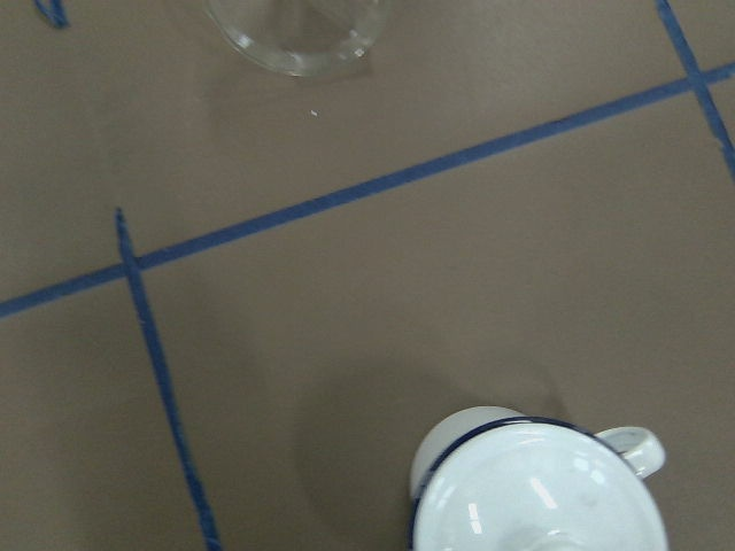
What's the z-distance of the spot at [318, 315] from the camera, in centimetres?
34.6 cm.
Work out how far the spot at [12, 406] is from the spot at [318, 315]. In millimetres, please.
209 mm.
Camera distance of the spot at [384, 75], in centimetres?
36.1 cm.
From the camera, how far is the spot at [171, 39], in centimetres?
36.8 cm.
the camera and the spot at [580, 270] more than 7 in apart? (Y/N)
Y.
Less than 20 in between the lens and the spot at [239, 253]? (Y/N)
Y.
